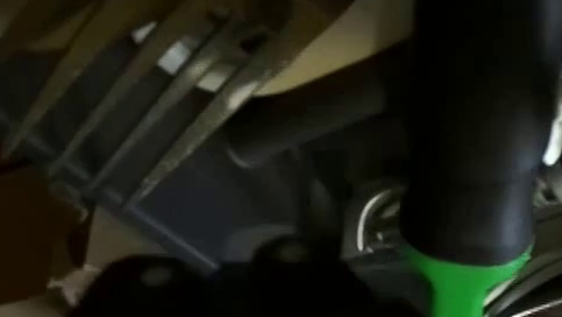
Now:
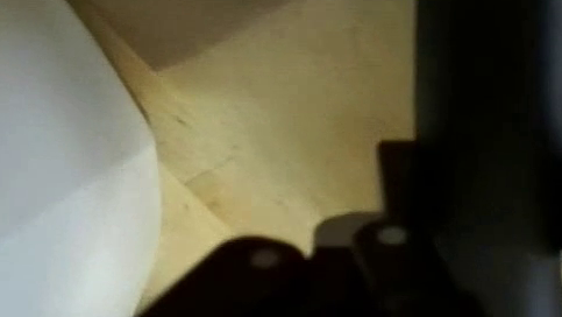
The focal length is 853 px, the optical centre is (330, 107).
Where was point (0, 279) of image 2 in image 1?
out of view
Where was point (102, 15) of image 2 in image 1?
out of view
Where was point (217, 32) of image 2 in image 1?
out of view
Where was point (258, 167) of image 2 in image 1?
out of view
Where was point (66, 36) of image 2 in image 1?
out of view
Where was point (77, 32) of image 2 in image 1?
out of view
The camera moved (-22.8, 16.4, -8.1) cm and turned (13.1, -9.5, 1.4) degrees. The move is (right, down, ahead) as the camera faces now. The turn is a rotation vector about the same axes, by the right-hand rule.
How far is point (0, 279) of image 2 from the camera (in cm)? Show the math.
In image 1: out of view, so can't triangulate
Depth by eye ≈ 16.8 cm
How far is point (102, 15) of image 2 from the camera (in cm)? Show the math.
In image 1: out of view, so can't triangulate
Depth by eye ≈ 22.5 cm
